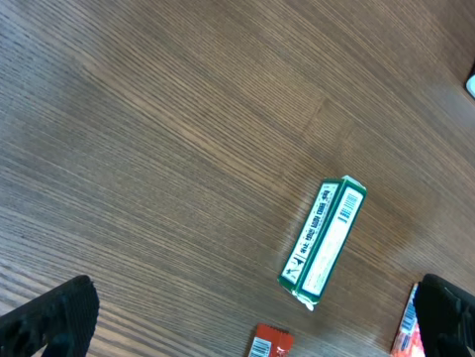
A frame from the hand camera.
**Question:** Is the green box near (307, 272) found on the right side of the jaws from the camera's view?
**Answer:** yep

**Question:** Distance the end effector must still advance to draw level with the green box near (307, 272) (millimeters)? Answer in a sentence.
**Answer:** Ignoring sideways offset, the green box near (307, 272) is ahead of the fingertips along the gripper's axis by 111 millimeters.

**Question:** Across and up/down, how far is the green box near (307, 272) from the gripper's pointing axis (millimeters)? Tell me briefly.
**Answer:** Shift 37 millimeters to the right and 93 millimeters down.

